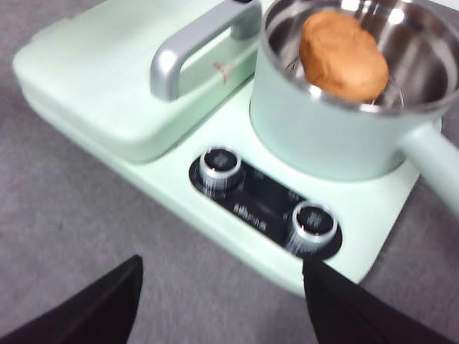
**What vertical offset, in the gripper frame, lies between the orange-brown wrinkled potato at pixel (343, 55) and the gripper's approach axis?
[a] up: 6.7 centimetres
[b] down: 6.7 centimetres**
[a]

**Which way to the orange-brown wrinkled potato at pixel (343, 55) from the tool tip, left or right?
[a] left
[b] right**
[b]

**Given the gripper's current pointing direction, how far ahead of the fingertips is the orange-brown wrinkled potato at pixel (343, 55)?
[a] 17.9 centimetres
[b] 10.0 centimetres**
[a]

